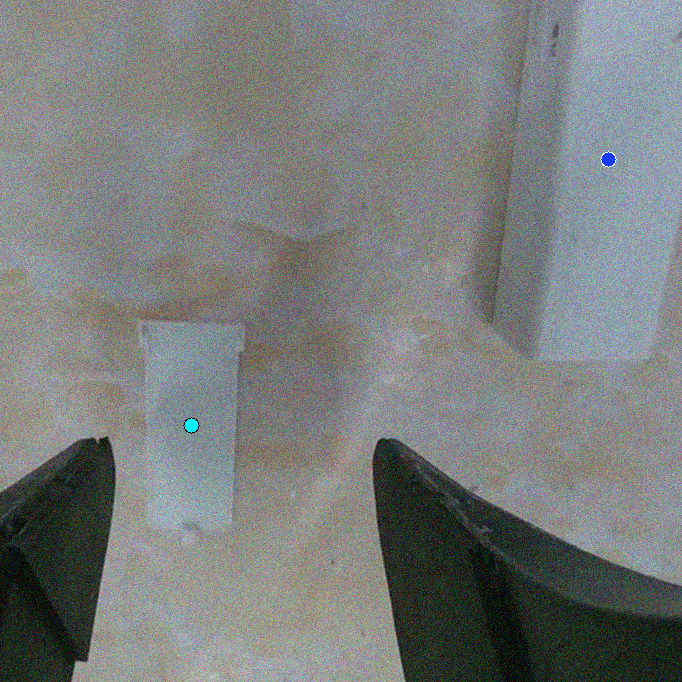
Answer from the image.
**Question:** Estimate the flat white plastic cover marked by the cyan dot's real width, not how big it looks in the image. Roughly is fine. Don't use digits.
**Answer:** Twenty-four millimetres.

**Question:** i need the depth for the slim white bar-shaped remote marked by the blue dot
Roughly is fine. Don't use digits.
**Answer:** One hundred thirty millimetres.

